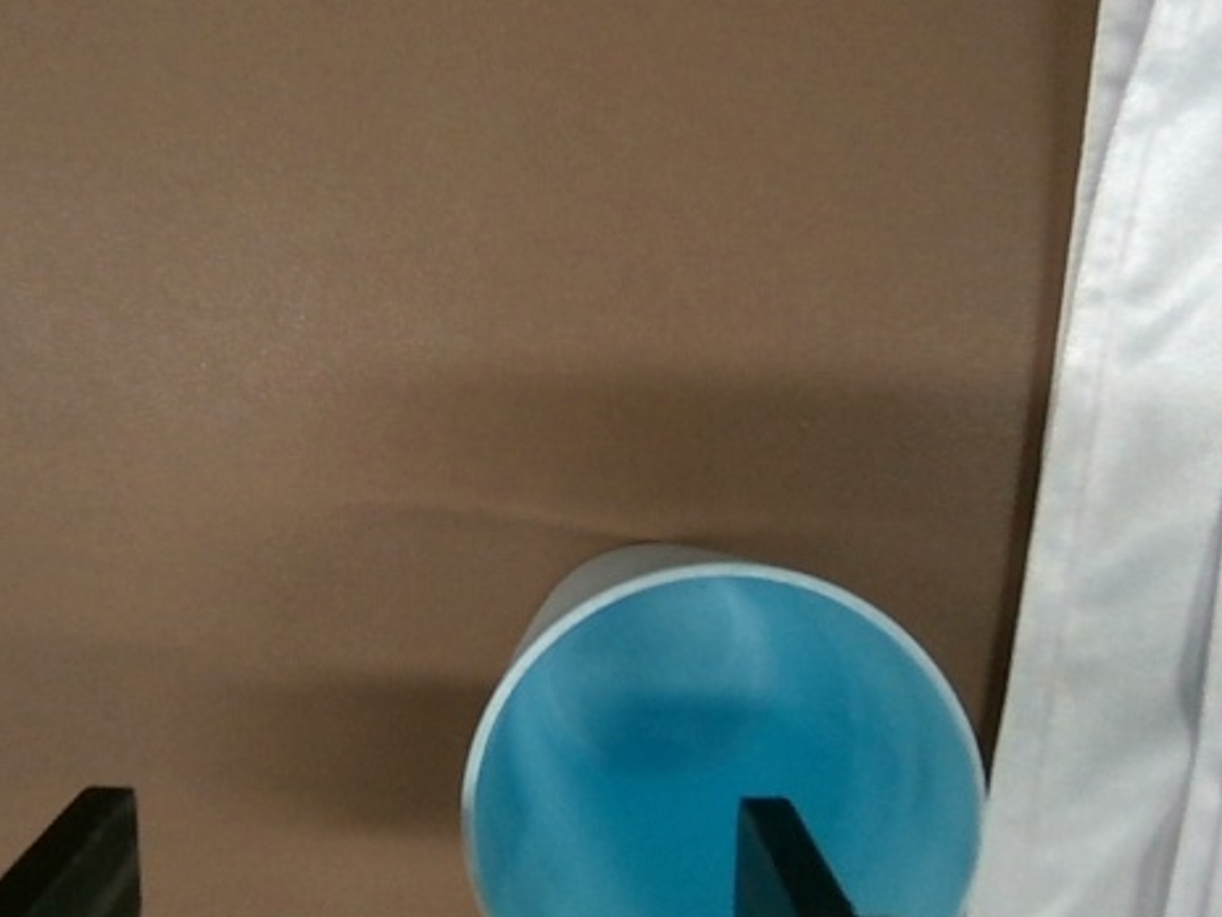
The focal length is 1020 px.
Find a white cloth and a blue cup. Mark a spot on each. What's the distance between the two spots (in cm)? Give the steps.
White cloth: pixel (1160, 852), depth ≈ 22.9 cm
Blue cup: pixel (680, 683), depth ≈ 22.9 cm
Offset across the image ≈ 11.6 cm
Depth offset = 22.9 - 22.9 = 0.0 cm
Distance = √(offset across the image² + depth offset²) = √(11.6² + 0.0²) = 11.6 cm
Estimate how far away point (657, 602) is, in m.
0.227
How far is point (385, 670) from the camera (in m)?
0.230
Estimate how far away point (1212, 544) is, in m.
0.225
